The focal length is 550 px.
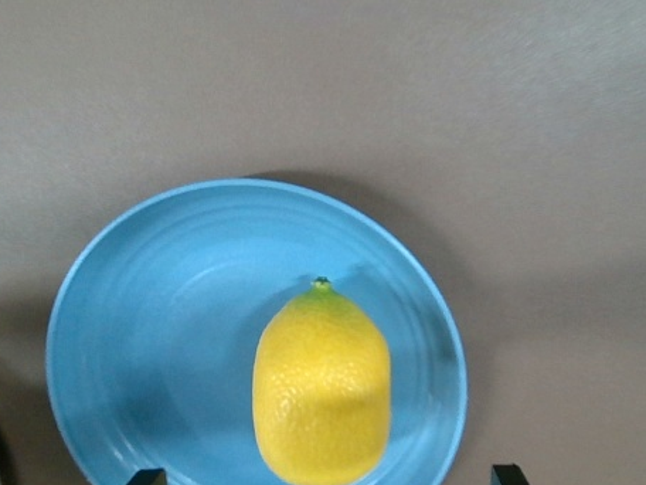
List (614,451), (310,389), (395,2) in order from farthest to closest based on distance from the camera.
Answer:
(614,451)
(395,2)
(310,389)

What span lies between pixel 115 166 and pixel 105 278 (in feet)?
0.176

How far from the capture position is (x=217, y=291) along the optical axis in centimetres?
27.0

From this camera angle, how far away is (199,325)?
274 mm

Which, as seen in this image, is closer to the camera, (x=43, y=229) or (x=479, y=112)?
(x=479, y=112)

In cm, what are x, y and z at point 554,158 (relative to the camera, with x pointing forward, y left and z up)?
(24.1, -10.4, 3.8)

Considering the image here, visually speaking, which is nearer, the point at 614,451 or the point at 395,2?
the point at 395,2

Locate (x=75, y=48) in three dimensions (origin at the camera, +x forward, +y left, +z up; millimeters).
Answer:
(264, 112, 88)

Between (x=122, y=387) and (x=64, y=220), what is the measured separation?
0.287 ft

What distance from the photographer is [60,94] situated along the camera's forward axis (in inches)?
10.57

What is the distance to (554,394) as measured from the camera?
0.261 metres

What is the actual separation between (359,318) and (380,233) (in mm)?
37

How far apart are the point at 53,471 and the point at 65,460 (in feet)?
0.037

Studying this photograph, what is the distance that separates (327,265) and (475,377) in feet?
0.305

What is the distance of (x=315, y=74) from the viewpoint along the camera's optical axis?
25.0 cm

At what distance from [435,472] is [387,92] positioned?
177mm

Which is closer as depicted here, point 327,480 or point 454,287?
point 327,480

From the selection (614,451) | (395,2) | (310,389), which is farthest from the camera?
(614,451)

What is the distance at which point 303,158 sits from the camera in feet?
0.845

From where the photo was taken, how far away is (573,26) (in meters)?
0.230

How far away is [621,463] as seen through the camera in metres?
0.262

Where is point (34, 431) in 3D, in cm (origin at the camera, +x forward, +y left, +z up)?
(30.7, 15.8, -10.4)

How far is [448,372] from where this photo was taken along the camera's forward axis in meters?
0.244
